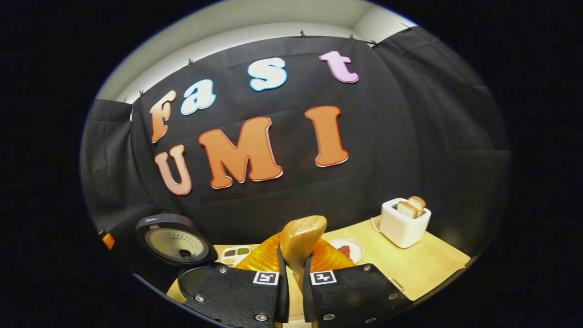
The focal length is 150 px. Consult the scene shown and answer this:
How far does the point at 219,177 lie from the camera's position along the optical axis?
0.613 m

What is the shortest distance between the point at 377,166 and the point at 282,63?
76.0 centimetres

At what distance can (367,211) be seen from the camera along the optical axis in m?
0.677

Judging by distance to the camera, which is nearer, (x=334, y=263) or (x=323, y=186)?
(x=334, y=263)

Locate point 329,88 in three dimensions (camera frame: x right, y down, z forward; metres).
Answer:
(0.177, -0.426, 0.584)

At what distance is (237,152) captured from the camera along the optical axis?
23.34 inches

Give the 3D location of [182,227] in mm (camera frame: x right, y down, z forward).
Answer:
(-240, 149, 227)

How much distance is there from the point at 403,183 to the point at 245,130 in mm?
903

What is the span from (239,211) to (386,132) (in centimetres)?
87.3

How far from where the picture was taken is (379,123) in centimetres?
61.5

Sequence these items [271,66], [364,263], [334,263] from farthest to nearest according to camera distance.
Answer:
[271,66] > [364,263] > [334,263]

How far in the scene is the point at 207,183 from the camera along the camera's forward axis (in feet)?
2.041

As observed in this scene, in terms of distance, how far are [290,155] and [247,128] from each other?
8.89 inches

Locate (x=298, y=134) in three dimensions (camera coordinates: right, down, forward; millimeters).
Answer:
(28, -158, 604)

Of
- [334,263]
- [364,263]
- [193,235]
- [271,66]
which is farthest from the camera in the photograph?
[271,66]

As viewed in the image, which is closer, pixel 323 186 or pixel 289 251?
pixel 289 251

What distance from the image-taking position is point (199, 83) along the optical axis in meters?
0.534

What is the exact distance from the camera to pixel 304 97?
0.583 meters

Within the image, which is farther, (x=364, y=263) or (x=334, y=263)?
(x=364, y=263)

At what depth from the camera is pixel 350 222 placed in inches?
26.65

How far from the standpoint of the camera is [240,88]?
0.556 m

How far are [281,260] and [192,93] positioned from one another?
34.20 inches

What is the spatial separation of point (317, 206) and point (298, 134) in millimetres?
381
